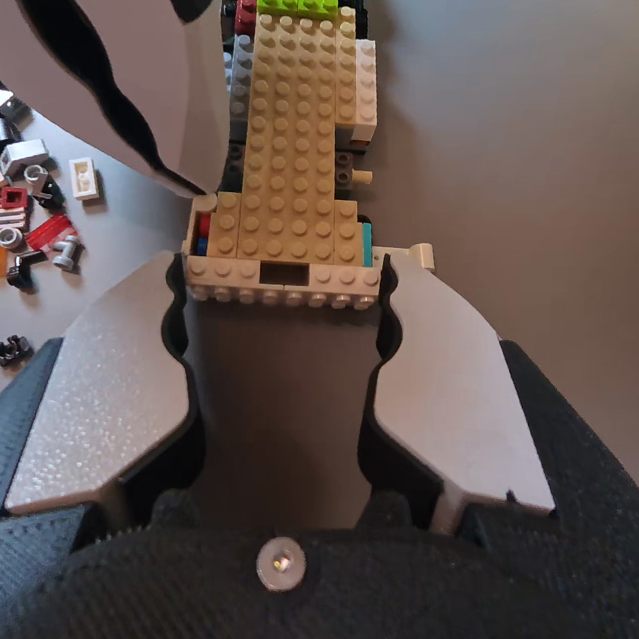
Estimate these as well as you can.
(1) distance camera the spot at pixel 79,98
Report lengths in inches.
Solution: ~3.8 inches.
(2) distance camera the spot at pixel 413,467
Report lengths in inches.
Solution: ~2.8 inches.
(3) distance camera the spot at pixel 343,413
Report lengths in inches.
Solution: ~5.8 inches.
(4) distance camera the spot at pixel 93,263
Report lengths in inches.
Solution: ~5.6 inches.
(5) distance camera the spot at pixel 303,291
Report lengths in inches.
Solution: ~5.3 inches.
